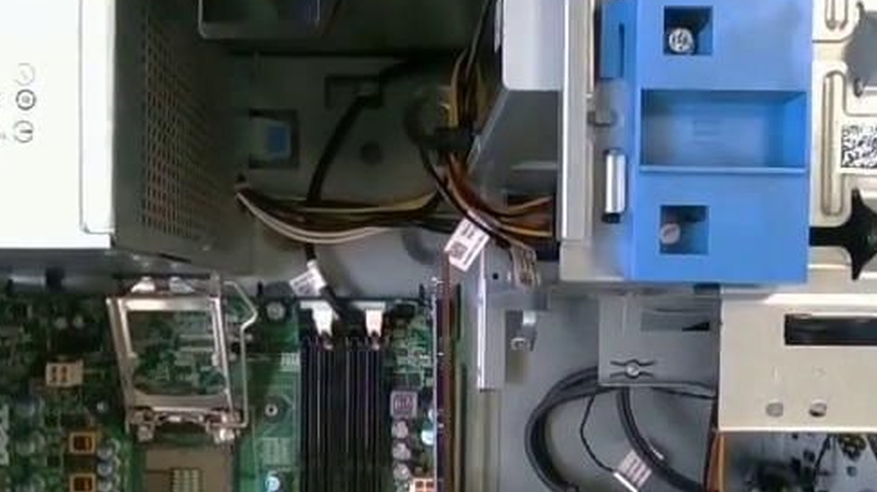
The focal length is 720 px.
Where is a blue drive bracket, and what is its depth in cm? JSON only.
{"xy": [708, 44], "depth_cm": 15.5}
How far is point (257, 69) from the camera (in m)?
0.318
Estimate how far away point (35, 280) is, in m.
0.318
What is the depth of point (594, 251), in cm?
16.4
